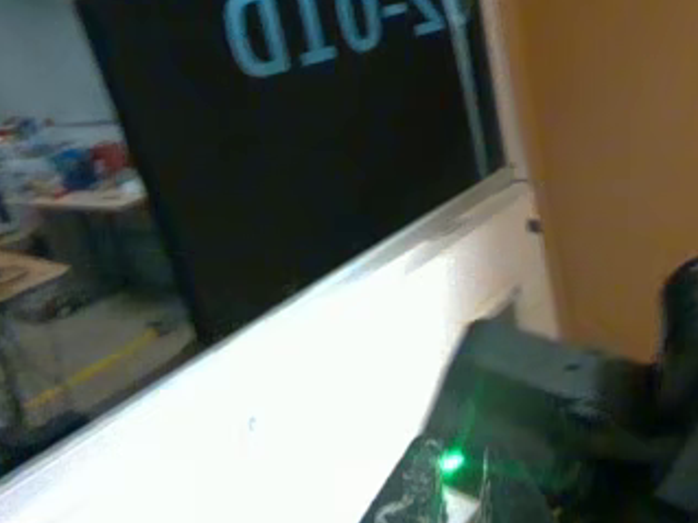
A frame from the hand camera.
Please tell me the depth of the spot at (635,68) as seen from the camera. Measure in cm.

Approximately 86.8cm.

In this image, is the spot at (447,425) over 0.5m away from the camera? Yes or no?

No.

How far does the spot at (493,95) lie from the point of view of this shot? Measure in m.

Approximately 1.023m.

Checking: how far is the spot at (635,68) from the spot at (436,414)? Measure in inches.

Approximately 29.5in.

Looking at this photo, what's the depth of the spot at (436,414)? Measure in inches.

Approximately 10.8in.

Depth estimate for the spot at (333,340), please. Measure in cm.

Approximately 74.2cm.

